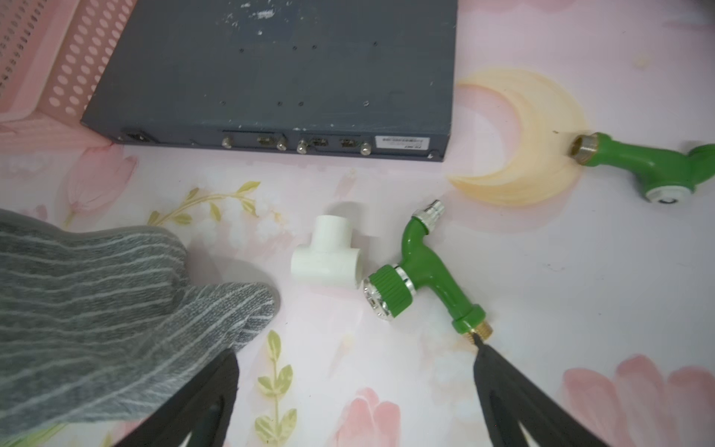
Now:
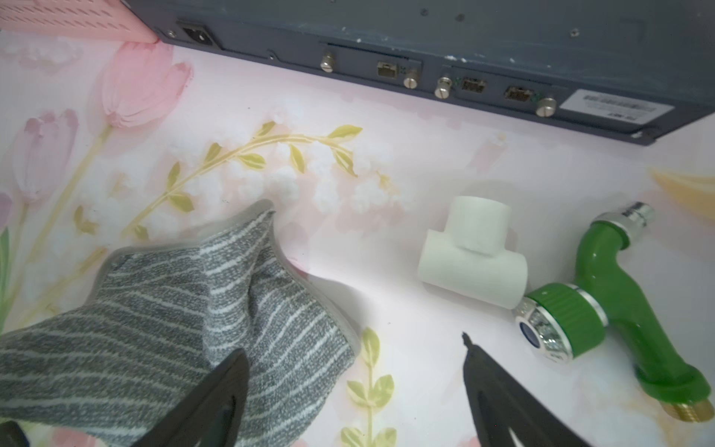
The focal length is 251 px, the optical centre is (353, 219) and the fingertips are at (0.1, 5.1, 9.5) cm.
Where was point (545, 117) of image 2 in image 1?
[370, 155]
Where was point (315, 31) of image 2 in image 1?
[212, 125]
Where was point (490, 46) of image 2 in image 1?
[319, 118]
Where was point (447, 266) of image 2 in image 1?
[309, 268]
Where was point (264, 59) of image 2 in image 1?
[189, 145]
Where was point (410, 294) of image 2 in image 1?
[301, 297]
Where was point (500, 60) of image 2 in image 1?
[325, 126]
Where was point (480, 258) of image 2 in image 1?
[328, 258]
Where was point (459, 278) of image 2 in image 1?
[317, 275]
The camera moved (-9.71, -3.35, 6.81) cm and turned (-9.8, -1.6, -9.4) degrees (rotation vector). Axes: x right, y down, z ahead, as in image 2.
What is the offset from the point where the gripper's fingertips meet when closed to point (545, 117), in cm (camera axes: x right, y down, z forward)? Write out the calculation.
Match in image 1: (370, 155)
Lens distortion: small
With the camera's turn undone = (370, 155) rotated by (9.8, 1.6, 9.4) degrees = (393, 111)
Disparity in x = 393 − 545 = -152 px
Pixels from centre = 393 − 353 = 40 px
Depth = (focal length × move right − pixels from centre × move ahead) / disparity = (251 × (-9.71) − 40 × 6.81) / (-152) = (-2437.21 − 272.4) / (-152) = -2709.61 / (-152) = 17.8 cm
Right of the camera ≈ 13.7 cm
Down from the camera ≈ -6.7 cm
Offset = (right, down, depth) − fingertips = (13.7, -6.7, 17.8) − (0.1, 5.1, 9.5) = (13.6, -11.8, 8.3) cm
Between the fingers? no
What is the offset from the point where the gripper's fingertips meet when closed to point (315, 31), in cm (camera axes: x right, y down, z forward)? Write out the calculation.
Match in image 1: (212, 125)
Lens distortion: small
With the camera's turn undone = (212, 125) rotated by (9.8, 1.6, 9.4) degrees = (231, 50)
Disparity in x = 231 − 315 = -84 px
Pixels from centre = 231 − 353 = -122 px
Depth = (focal length × move right − pixels from centre × move ahead) / disparity = (251 × (-9.71) − (-122) × 6.81) / (-84) = (-2437.21 − (-830.82)) / (-84) = -1606.39 / (-84) = 19.1 cm
Right of the camera ≈ -2.9 cm
Down from the camera ≈ -13.3 cm
Offset = (right, down, depth) − fingertips = (-2.9, -13.3, 19.1) − (0.1, 5.1, 9.5) = (-3.0, -18.4, 9.6) cm
Between the fingers? no
